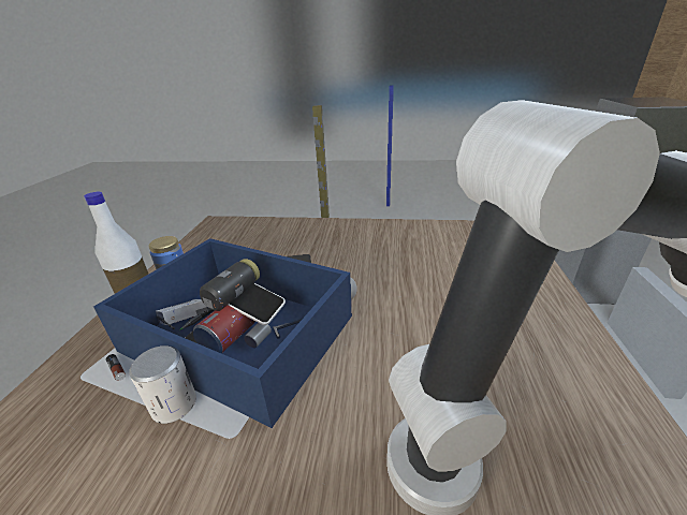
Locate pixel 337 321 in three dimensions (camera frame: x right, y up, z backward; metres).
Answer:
(-0.012, -0.132, -0.715)

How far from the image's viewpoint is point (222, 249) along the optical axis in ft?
2.827

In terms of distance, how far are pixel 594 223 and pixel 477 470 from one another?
0.366 m

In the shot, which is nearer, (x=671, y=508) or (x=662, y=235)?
(x=662, y=235)

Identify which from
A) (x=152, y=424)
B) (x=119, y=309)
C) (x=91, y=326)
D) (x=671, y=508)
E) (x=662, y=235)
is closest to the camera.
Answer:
(x=662, y=235)

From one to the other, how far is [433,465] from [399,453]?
0.111m

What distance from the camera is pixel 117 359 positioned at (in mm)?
681

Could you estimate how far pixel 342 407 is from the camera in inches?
23.10

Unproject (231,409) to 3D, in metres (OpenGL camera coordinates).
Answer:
(-0.192, -0.260, -0.591)

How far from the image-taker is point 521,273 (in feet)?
0.967

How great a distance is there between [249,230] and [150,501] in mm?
841

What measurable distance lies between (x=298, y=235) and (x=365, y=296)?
39.7 cm

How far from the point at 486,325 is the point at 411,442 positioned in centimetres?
22.0

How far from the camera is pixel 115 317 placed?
0.632 meters

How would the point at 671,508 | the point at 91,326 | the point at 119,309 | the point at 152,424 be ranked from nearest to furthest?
the point at 671,508, the point at 152,424, the point at 119,309, the point at 91,326

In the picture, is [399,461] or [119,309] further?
[119,309]

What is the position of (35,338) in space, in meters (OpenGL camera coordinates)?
(-1.827, -0.482, -2.050)

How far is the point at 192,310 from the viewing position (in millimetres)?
746

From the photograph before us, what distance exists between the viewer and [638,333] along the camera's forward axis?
1.718 m

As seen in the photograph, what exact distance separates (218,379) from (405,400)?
1.030 feet

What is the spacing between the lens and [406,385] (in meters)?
0.418

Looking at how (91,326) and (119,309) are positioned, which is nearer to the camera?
(119,309)

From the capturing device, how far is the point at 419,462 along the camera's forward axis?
44.5cm
